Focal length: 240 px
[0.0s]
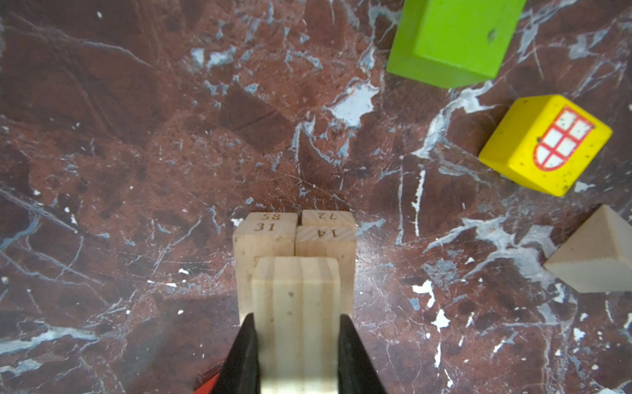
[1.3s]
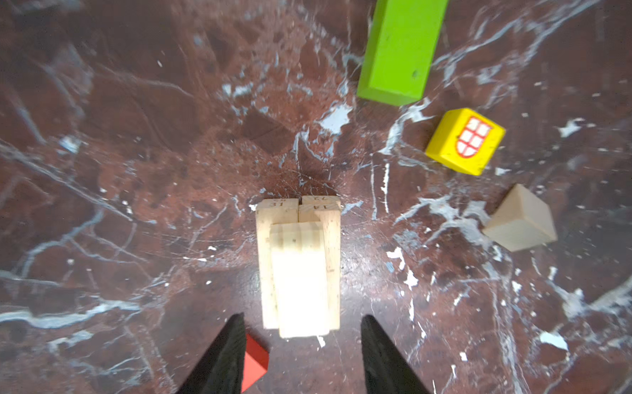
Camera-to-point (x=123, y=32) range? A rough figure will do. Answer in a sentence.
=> The camera is separated from point (x=123, y=32) by 14 cm.
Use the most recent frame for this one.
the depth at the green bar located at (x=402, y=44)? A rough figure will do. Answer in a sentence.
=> The depth at the green bar located at (x=402, y=44) is 12 cm.
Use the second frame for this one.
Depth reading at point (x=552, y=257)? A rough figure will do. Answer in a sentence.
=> Measured from the camera, point (x=552, y=257) is 19 cm away.
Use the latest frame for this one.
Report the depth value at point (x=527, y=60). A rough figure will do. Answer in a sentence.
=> The depth of point (x=527, y=60) is 16 cm.
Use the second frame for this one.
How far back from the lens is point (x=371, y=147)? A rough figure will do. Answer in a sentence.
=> Point (x=371, y=147) sits 16 cm from the camera.
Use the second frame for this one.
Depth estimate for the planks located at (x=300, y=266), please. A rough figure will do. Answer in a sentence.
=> The depth at the planks located at (x=300, y=266) is 13 cm.
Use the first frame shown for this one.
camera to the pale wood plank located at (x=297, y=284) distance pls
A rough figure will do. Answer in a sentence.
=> The camera is separated from the pale wood plank located at (x=297, y=284) by 8 cm.
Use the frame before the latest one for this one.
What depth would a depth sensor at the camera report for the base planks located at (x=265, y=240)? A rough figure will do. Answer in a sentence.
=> Looking through the camera, the base planks located at (x=265, y=240) are about 9 cm away.
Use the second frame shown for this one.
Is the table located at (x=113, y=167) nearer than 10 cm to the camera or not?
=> no
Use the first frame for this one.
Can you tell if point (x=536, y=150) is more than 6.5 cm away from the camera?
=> yes
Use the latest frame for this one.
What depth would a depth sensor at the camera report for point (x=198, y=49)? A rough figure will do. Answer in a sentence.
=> The camera is separated from point (x=198, y=49) by 14 cm.
